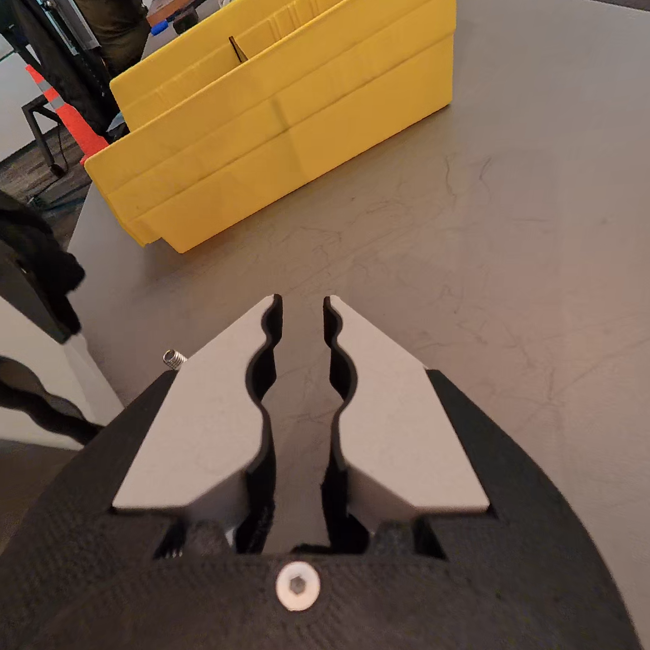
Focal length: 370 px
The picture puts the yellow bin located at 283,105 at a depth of 26.2 centimeters.
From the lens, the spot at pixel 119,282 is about 34.0 centimeters away.
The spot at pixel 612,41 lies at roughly 28.6 centimeters from the camera.
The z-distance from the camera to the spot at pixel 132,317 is 29.9 centimeters.
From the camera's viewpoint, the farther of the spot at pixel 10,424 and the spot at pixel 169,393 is the spot at pixel 10,424.
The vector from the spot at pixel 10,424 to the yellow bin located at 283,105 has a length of 25.6 centimeters.
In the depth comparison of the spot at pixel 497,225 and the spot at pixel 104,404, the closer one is the spot at pixel 104,404.
